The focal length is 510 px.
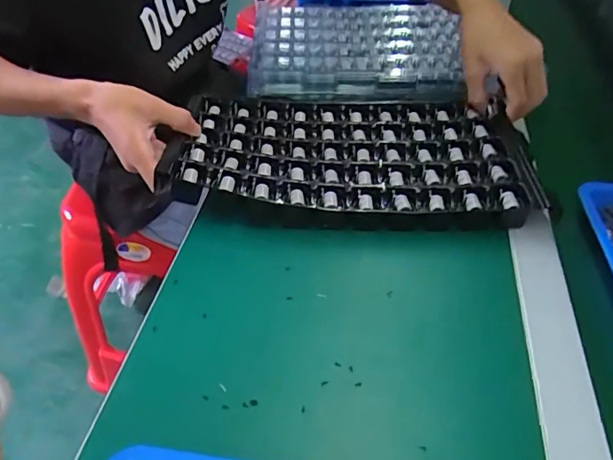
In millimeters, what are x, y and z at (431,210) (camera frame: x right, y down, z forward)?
(115, -18, 472)

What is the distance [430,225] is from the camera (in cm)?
47.7

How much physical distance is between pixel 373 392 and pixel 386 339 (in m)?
0.045

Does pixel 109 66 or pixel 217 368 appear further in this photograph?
pixel 109 66

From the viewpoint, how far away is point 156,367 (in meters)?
0.383

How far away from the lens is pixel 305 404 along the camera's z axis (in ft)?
1.182

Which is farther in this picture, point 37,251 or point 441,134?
point 37,251

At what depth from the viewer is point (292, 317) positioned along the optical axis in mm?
415

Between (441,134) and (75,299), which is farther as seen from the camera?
(75,299)

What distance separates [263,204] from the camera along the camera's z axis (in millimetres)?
461

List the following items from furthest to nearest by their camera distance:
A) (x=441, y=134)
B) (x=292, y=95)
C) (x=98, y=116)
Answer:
(x=292, y=95) → (x=441, y=134) → (x=98, y=116)

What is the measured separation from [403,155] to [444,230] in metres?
0.101

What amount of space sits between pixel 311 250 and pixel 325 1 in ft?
1.718

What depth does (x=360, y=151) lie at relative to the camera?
0.535m

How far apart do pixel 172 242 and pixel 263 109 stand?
29.2cm

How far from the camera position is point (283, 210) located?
1.528 ft

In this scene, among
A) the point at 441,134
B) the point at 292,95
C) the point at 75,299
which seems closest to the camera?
the point at 441,134

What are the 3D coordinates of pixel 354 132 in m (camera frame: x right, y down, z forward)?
(0.052, -0.105, 0.557)

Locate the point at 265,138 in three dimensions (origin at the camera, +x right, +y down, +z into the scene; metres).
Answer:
(-0.044, -0.097, 0.543)

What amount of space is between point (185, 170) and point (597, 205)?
40.5 cm

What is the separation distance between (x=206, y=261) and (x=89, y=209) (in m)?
0.467

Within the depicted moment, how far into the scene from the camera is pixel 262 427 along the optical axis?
35.2 cm

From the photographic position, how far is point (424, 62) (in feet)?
2.132
